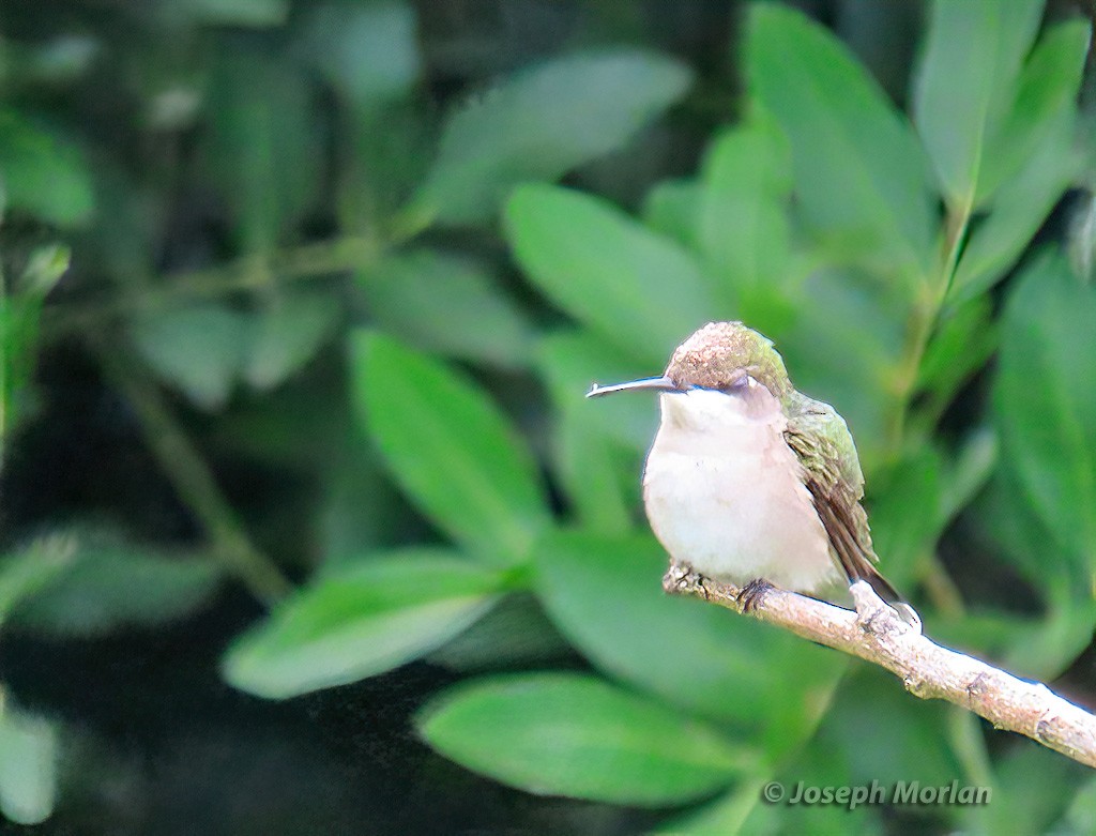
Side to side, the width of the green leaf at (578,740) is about 1.0 in.
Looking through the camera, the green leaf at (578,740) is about 14.5 in away.
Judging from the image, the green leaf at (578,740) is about 2.8 in long.
